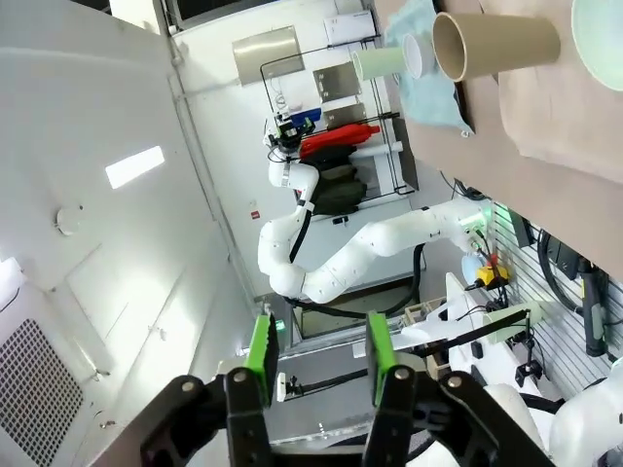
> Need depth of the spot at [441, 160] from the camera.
0.93 m.
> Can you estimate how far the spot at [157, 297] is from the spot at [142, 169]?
1.14 m.
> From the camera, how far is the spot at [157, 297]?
2.63 m.
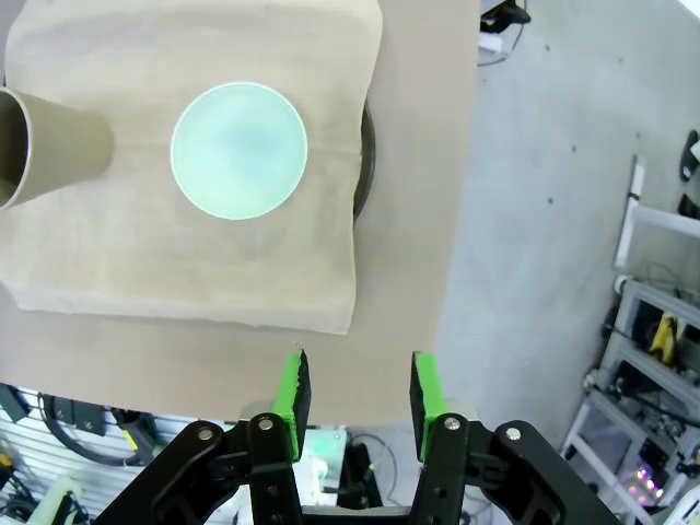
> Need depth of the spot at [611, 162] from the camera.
1.39 m.
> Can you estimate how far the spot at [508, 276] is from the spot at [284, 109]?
1.34 m.
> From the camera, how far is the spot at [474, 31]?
0.35 m.
